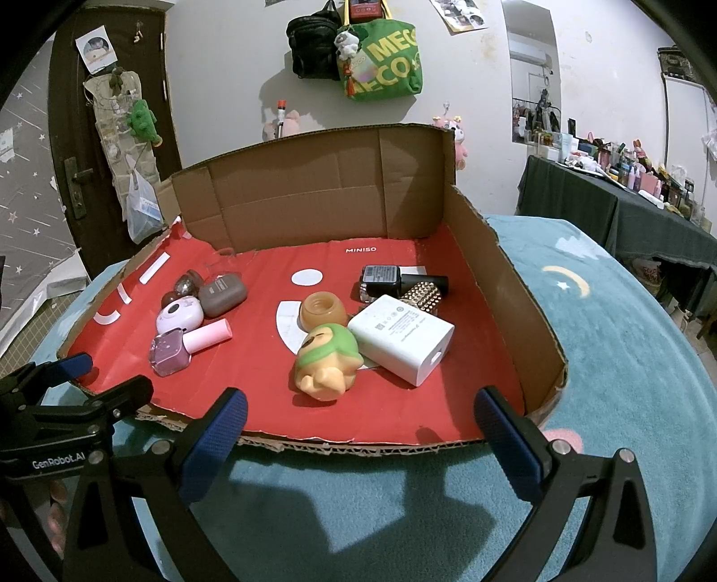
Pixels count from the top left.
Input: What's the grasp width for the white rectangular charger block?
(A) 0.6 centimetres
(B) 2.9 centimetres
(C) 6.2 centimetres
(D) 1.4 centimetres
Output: (C)
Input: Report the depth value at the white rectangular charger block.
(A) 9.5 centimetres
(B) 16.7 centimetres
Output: (B)
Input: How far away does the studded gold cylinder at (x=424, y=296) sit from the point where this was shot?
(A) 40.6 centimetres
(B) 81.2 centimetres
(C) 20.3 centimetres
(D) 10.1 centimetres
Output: (C)
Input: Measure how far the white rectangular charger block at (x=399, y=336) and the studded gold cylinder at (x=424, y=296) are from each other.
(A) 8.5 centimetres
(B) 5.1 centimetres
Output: (B)
